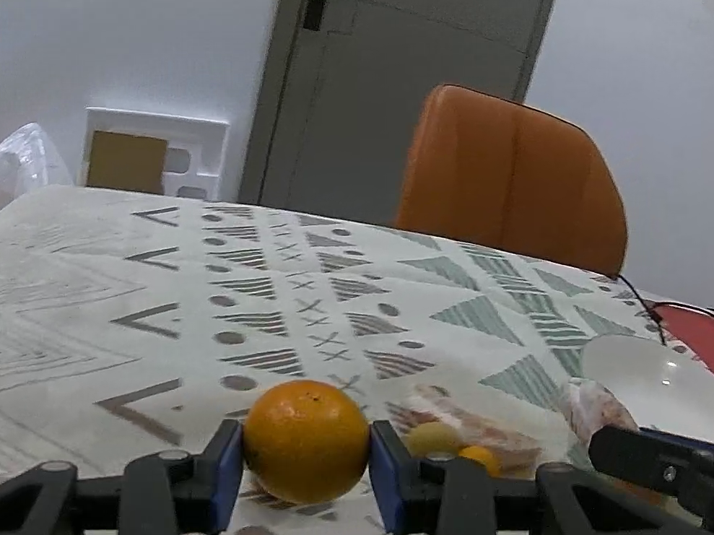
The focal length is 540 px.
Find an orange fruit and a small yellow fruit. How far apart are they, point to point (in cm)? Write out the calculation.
Orange fruit: at (304, 434), depth ~ 13.3 cm
Small yellow fruit: at (428, 437), depth ~ 27.1 cm
Offset across the image ~ 7.3 cm
Depth offset = 27.1 - 13.3 = 13.8 cm
Distance = sqrt(offset across the image**2 + depth offset**2) = sqrt(7.3**2 + 13.8**2) = 15.6 cm
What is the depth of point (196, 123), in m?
1.60
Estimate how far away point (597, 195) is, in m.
0.85
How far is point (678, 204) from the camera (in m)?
1.03
